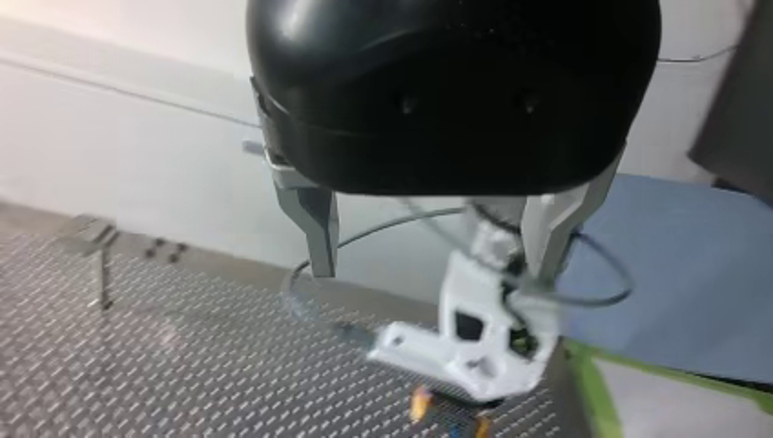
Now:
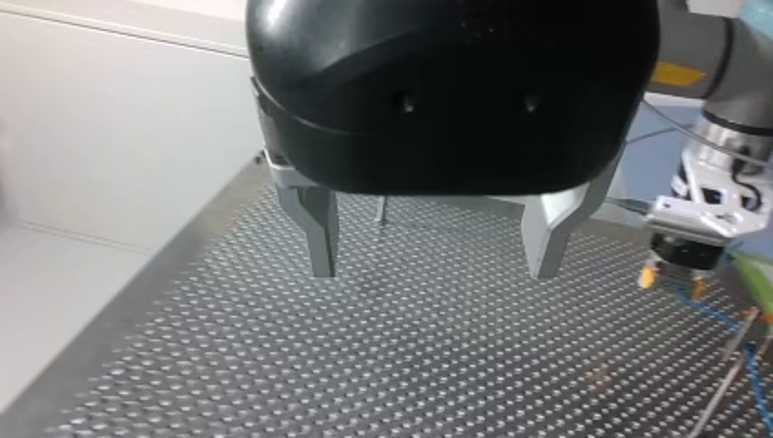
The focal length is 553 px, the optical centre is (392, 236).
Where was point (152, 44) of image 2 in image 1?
out of view
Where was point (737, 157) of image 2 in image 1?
[511, 276]
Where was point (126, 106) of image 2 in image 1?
out of view
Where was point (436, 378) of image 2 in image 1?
out of view
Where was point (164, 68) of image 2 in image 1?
out of view
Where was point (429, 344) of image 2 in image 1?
out of view
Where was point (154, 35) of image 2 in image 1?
out of view
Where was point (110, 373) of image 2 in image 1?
out of view
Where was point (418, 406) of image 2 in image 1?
out of view
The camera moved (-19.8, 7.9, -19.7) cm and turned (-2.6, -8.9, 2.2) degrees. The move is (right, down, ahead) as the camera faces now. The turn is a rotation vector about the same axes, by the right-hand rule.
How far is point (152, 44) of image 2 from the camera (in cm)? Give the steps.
Same point in image 1: out of view, so can't triangulate
Depth by eye ≈ 141.1 cm
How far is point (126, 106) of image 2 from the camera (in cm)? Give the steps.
Same point in image 1: out of view, so can't triangulate
Depth by eye ≈ 152.0 cm
